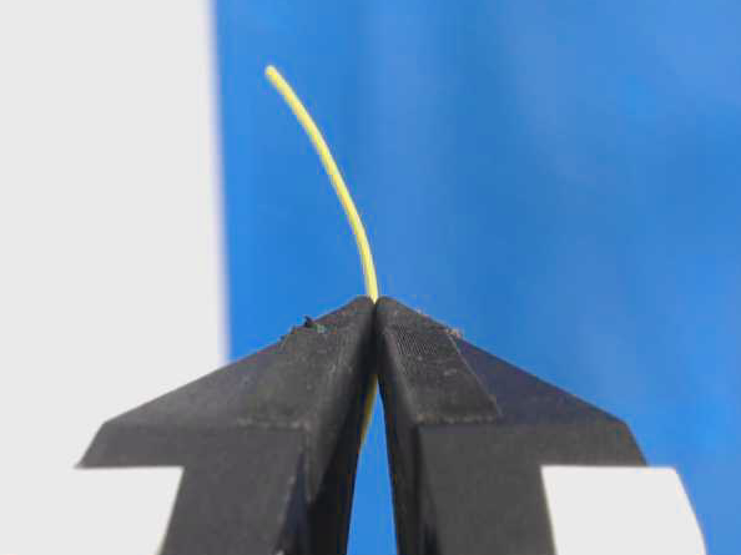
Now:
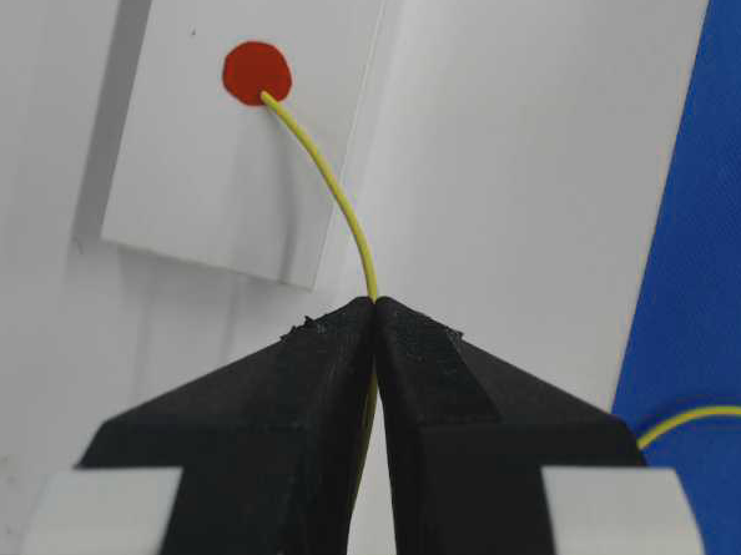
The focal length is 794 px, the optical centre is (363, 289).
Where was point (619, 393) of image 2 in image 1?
hidden
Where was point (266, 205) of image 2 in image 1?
out of view
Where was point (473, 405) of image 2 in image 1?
on the gripper
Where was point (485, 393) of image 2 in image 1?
on the gripper
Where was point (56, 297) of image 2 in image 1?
out of view
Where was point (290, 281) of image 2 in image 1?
out of view
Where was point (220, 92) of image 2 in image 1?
out of view
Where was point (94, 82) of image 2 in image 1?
out of view
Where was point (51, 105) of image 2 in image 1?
out of view
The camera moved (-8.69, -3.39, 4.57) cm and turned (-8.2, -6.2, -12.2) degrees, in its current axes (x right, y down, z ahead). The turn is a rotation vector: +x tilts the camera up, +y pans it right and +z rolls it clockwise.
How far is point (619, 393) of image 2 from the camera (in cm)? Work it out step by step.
In image 1: hidden, so can't triangulate
Depth ≈ 23.2 cm
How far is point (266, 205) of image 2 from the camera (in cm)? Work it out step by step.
In image 1: out of view, so can't triangulate
Depth ≈ 20.1 cm
